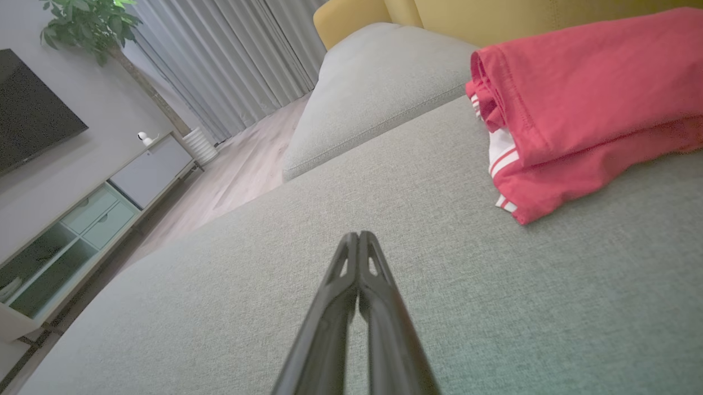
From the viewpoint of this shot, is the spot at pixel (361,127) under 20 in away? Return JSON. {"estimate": false}
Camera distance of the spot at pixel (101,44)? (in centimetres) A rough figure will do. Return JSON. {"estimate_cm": 262}
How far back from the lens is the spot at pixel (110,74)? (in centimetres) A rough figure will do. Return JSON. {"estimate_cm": 280}
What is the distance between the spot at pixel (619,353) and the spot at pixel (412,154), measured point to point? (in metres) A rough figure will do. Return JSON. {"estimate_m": 0.24}
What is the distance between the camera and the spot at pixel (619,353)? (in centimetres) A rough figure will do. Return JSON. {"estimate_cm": 11}
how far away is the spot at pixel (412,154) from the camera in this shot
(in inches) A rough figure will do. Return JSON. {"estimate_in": 12}
